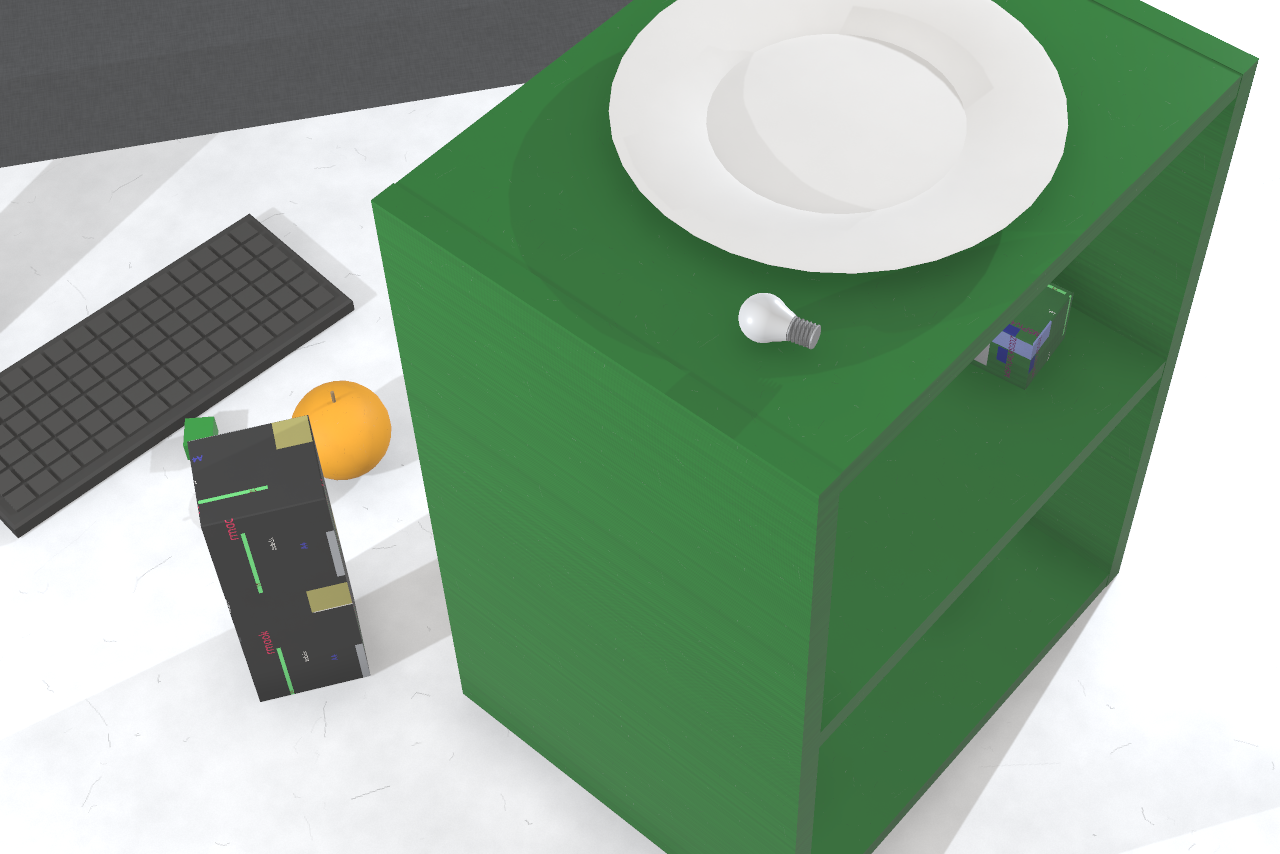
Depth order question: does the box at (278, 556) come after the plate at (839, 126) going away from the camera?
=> Yes
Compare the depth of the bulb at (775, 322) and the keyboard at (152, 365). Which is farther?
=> The keyboard
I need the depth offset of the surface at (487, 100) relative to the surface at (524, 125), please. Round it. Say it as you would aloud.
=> Sixty-eight centimetres
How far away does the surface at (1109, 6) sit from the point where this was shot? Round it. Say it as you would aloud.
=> One hundred six centimetres
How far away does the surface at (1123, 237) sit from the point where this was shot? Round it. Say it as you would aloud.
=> One hundred sixteen centimetres
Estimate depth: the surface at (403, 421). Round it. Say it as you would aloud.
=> One hundred fifty centimetres
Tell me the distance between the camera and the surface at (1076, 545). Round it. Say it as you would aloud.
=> One hundred thirty-eight centimetres
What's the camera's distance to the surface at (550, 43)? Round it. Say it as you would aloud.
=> Two hundred sixty-eight centimetres
